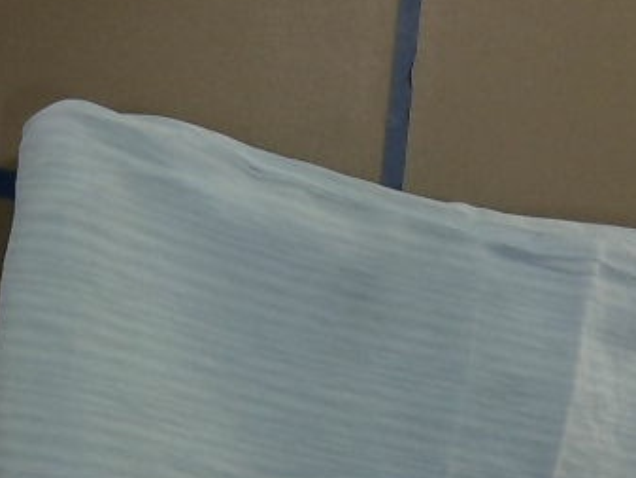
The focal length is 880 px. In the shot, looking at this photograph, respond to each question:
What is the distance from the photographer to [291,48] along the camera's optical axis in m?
0.352

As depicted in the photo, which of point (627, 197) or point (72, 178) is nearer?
point (72, 178)

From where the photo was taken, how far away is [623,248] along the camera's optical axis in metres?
0.375

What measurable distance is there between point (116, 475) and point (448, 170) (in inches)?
7.06

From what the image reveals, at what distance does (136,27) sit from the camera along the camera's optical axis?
1.082 feet

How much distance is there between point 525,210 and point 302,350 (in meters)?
0.119

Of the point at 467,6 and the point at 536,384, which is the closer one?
the point at 536,384

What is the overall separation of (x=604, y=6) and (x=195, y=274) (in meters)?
0.232

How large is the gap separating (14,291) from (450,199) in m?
0.176

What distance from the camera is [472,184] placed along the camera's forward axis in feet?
1.207

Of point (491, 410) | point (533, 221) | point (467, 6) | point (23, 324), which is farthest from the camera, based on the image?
point (467, 6)

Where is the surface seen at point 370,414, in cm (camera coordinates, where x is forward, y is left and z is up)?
(32.1, -1.9, -6.4)

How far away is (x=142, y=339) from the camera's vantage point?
293 mm

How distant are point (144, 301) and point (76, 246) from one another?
30 millimetres

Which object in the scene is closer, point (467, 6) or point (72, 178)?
point (72, 178)

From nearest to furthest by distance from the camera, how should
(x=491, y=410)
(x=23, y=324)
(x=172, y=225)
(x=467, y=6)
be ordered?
(x=23, y=324)
(x=172, y=225)
(x=491, y=410)
(x=467, y=6)

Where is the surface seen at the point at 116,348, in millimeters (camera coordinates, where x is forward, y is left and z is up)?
(289, 68, -37)

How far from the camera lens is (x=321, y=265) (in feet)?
1.061

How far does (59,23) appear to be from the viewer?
319 millimetres

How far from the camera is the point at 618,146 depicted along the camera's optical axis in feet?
1.310

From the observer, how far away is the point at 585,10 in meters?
0.411

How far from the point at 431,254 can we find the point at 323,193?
48 millimetres

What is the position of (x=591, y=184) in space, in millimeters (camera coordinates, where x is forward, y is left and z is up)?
(389, -115, 22)
